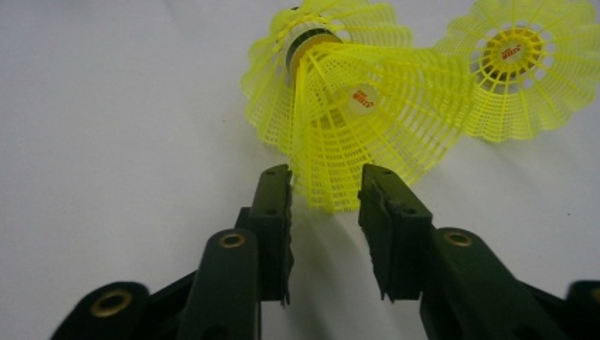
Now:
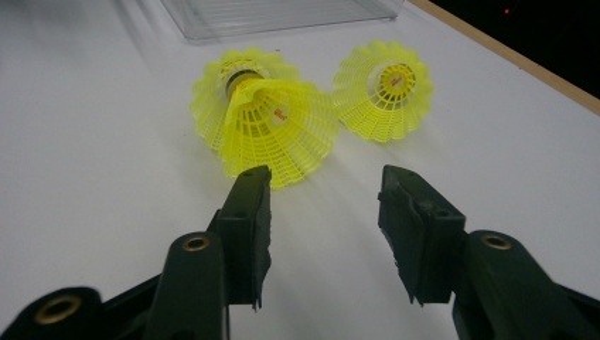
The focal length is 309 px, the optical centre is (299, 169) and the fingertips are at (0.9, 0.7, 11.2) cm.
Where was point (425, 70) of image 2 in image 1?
[593, 38]
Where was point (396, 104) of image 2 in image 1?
[510, 85]
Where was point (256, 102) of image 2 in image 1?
[329, 79]
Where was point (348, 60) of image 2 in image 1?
[461, 19]
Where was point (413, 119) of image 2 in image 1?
[551, 112]
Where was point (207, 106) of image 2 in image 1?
[260, 81]
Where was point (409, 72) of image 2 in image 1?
[540, 40]
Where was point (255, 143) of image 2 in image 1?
[325, 139]
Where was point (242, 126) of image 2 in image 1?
[308, 113]
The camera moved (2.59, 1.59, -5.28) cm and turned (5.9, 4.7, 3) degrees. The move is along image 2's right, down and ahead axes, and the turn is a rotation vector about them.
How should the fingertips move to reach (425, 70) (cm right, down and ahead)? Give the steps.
In image 1: (593, 38)
Lens distortion: small
Without the rotation = (593, 38) rotated by (-5.9, -4.7, -3) degrees = (533, 69)
Disparity in x = 533 - 425 = 108 px
Pixels from centre = 533 - 299 = 234 px
Depth = (focal length · move right - pixels from centre · move ahead) / disparity = (309 · 2.59 - 234 · (-5.28)) / 108 = (800.31 - (-1235.52)) / 108 = 2035.83 / 108 = 18.9 cm
Right of the camera = (x - centre x) · depth / focal length = (425 - 299) · 18.9 / 309 = 7.7 cm
Down from the camera = (y - centre y) · depth / focal length = (70 - 169) · 18.9 / 309 = -6.1 cm
Offset = (right, down, depth) - fingertips = (7.7, -6.1, 18.9) - (0.9, 0.7, 11.2) = (6.8, -6.8, 7.7) cm
Between the fingers? no
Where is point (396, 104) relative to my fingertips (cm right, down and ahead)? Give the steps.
In image 1: (510, 85)
Lens distortion: small
Without the rotation = (510, 85) rotated by (-5.9, -4.7, -3) degrees = (467, 112)
Disparity in x = 467 - 396 = 71 px
Pixels from centre = 467 - 299 = 168 px
Depth = (focal length · move right - pixels from centre · move ahead) / disparity = (309 · 2.59 - 168 · (-5.28)) / 71 = (800.31 - (-887.04)) / 71 = 1687.35 / 71 = 23.8 cm
Right of the camera = (x - centre x) · depth / focal length = (396 - 299) · 23.8 / 309 = 7.5 cm
Down from the camera = (y - centre y) · depth / focal length = (104 - 169) · 23.8 / 309 = -5.0 cm
Offset = (right, down, depth) - fingertips = (7.5, -5.0, 23.8) - (0.9, 0.7, 11.2) = (6.6, -5.7, 12.6) cm
Between the fingers? no
